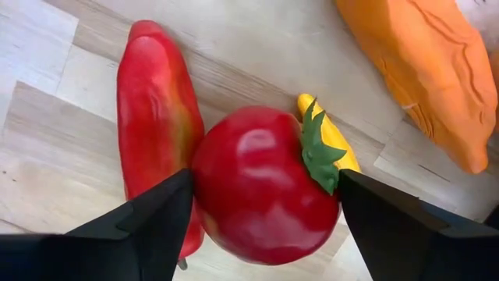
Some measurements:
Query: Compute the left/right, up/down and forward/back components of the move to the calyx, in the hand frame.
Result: Right by 2 centimetres, up by 2 centimetres, back by 1 centimetre.
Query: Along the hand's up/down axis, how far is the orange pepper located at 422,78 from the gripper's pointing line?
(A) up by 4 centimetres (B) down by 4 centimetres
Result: (A) up by 4 centimetres
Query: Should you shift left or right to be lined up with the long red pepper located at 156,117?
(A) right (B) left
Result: (B) left
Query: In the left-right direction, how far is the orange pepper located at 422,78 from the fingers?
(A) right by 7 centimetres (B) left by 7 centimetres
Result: (A) right by 7 centimetres
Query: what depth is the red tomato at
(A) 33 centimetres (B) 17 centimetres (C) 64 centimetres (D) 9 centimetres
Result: (D) 9 centimetres
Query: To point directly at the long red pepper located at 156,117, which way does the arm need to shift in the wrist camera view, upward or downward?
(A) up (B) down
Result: (A) up
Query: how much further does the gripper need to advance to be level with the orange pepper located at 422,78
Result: 2 centimetres.
